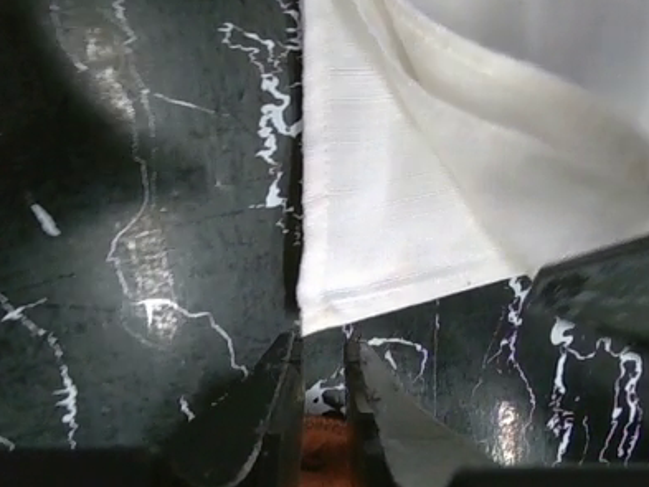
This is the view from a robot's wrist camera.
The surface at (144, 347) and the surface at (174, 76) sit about 0.08 meters from each other.
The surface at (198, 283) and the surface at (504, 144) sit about 0.12 meters from each other.
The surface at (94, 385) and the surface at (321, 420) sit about 0.08 meters from each other.
